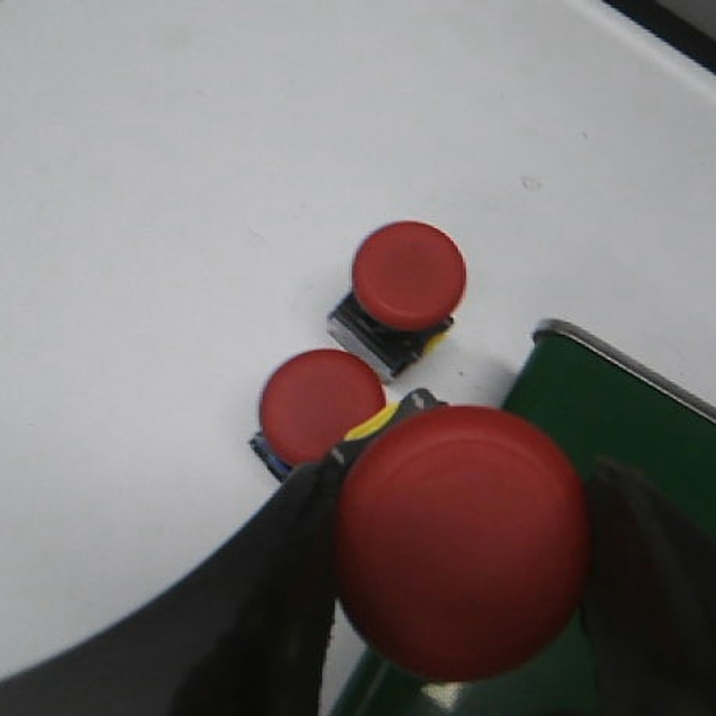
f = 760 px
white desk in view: yes
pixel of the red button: (x=460, y=540)
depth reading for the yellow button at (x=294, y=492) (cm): not in view
